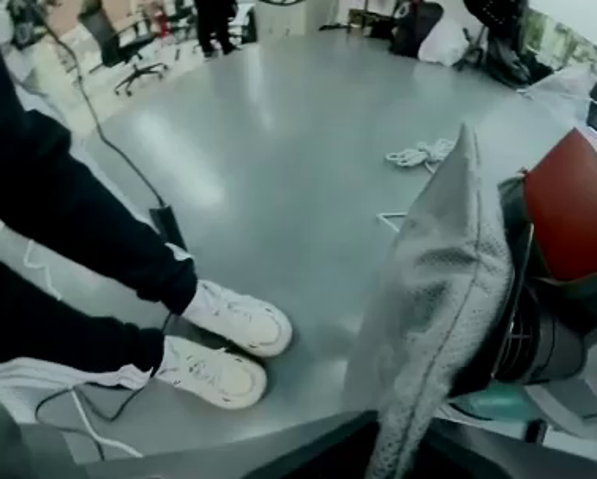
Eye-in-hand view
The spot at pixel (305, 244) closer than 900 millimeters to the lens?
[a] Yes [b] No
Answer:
[a]
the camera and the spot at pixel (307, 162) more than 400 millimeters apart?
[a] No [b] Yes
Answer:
[b]
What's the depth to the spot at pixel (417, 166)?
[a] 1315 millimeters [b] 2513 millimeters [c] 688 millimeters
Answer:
[c]
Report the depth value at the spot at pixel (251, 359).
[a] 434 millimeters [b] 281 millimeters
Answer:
[a]
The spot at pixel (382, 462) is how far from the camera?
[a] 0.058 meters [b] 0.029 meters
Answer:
[a]
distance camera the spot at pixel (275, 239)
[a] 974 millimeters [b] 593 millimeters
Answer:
[b]
